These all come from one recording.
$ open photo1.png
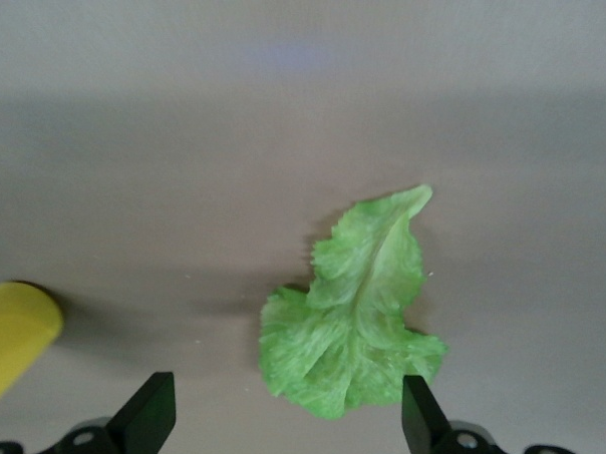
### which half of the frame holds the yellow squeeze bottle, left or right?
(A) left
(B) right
A

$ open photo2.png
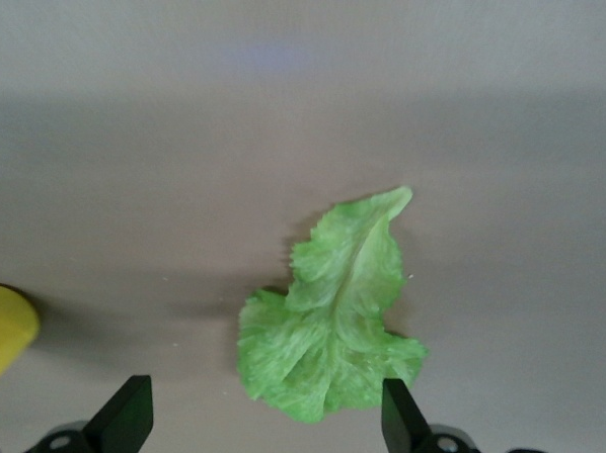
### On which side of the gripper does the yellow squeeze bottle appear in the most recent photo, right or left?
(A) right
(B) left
B

